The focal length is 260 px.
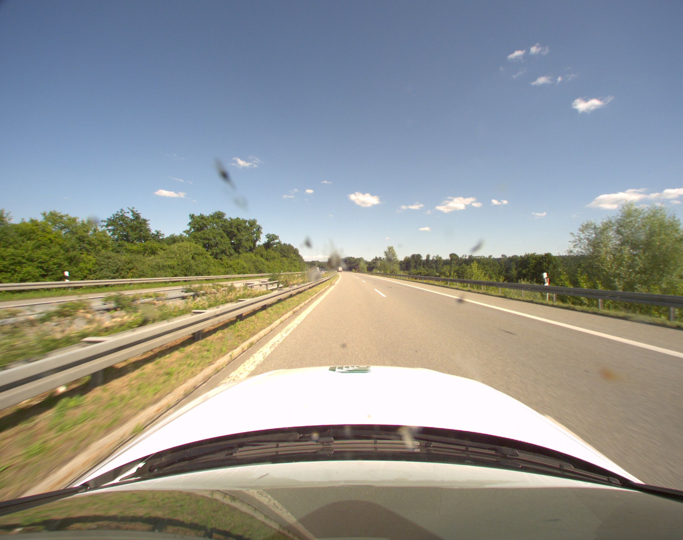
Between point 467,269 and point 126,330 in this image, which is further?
point 467,269

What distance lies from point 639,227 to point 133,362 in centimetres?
2079

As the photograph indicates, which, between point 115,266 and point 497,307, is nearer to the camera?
point 497,307

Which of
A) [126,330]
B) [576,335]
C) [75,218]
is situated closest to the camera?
[126,330]

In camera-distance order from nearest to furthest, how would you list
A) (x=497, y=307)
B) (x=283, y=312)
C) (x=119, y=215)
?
(x=283, y=312), (x=497, y=307), (x=119, y=215)

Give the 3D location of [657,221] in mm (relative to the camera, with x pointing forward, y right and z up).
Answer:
(12995, 15839, 2367)

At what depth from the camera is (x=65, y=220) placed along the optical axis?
56.4ft

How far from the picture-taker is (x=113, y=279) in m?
20.0

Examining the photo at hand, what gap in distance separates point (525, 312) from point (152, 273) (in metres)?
28.9

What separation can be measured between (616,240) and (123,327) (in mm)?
19857

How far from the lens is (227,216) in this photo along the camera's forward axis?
77.3 m

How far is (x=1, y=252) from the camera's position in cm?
1333

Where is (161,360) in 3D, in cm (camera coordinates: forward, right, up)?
(379, -274, -135)

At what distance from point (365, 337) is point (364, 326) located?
1.17 meters

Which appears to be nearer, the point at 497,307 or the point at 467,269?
the point at 497,307

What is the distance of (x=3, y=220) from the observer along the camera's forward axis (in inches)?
578

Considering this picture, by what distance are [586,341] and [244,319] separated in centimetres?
778

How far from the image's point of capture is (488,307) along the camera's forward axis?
9.63m

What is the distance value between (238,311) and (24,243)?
18747 millimetres

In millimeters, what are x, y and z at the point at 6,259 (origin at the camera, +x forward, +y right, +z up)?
(13626, -18124, 470)

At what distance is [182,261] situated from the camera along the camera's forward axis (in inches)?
1099

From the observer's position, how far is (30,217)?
53.4ft

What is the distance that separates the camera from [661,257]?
11586 millimetres
